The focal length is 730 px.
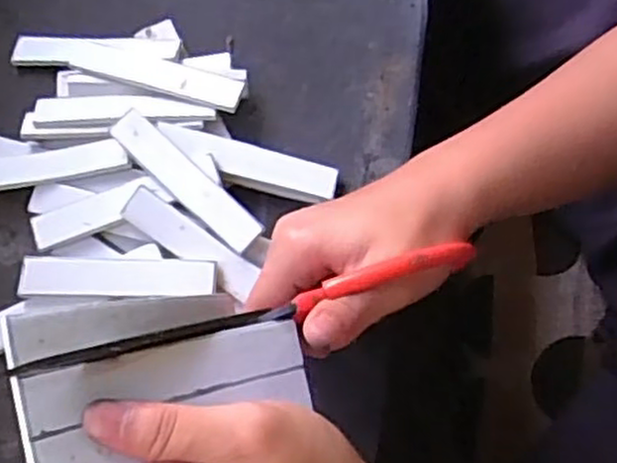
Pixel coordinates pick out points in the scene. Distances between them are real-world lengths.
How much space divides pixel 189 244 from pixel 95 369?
0.491 ft

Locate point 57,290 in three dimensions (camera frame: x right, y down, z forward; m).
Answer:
(-0.135, 0.032, 0.395)

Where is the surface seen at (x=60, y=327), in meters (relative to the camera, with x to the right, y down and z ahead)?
(-0.085, 0.033, 0.251)

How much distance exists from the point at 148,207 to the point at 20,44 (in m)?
0.157

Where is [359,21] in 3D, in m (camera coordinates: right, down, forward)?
(0.033, -0.136, 0.466)

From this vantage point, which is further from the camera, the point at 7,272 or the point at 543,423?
the point at 543,423

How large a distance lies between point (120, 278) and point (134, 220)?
33 mm

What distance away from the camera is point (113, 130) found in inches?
16.41

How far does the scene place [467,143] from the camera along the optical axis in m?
0.356

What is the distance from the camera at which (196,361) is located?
0.272 m

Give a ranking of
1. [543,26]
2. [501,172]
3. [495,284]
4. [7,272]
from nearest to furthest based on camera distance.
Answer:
1. [501,172]
2. [7,272]
3. [543,26]
4. [495,284]

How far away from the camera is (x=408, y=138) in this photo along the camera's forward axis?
43.7 cm

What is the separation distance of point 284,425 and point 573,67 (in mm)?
255

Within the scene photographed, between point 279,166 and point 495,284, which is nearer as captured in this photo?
point 279,166

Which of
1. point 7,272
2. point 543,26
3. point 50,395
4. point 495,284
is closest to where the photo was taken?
point 50,395

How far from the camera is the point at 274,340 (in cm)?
28.9

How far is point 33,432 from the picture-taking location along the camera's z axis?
0.235 m

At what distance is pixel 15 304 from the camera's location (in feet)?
1.319

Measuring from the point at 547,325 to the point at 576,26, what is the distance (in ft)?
0.749

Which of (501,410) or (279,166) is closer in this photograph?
(279,166)

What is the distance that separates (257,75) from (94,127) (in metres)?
0.103

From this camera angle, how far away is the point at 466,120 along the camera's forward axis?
1.795 ft

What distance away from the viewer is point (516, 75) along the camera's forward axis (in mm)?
535
